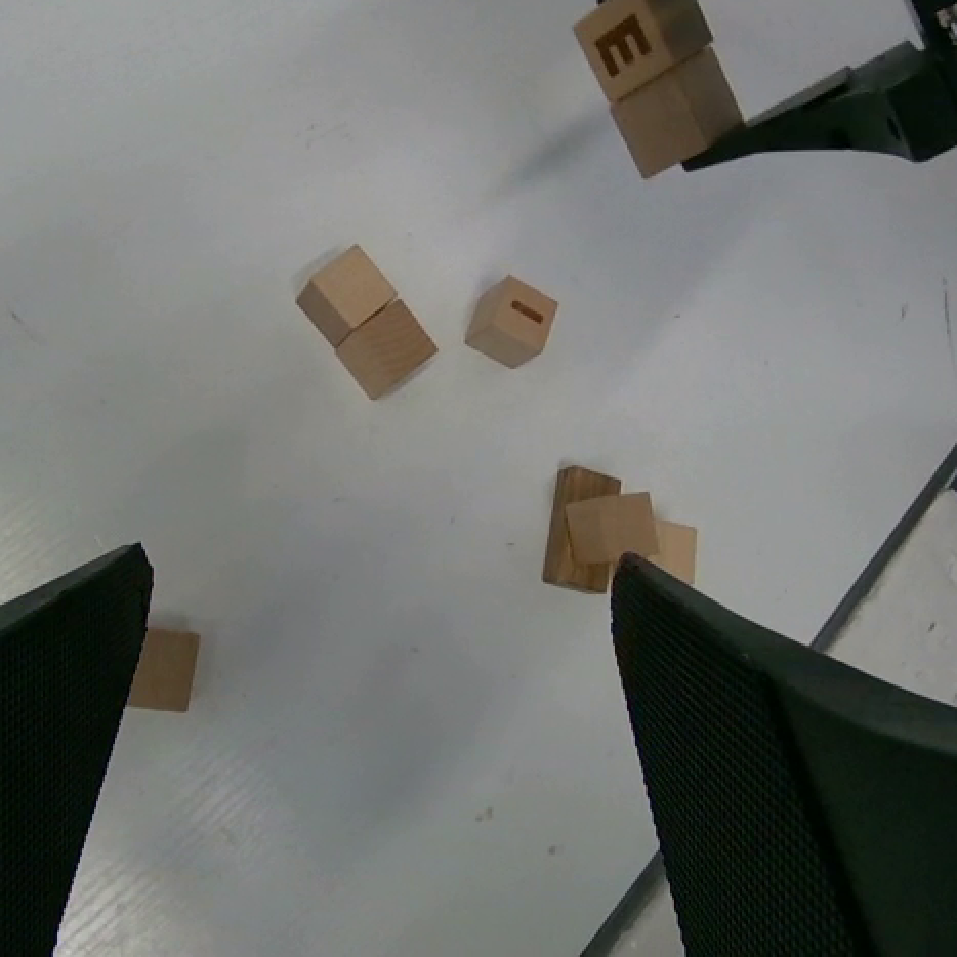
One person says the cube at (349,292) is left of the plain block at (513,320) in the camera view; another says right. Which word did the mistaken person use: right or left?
right
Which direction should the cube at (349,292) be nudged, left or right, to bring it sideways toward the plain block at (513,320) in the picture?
right
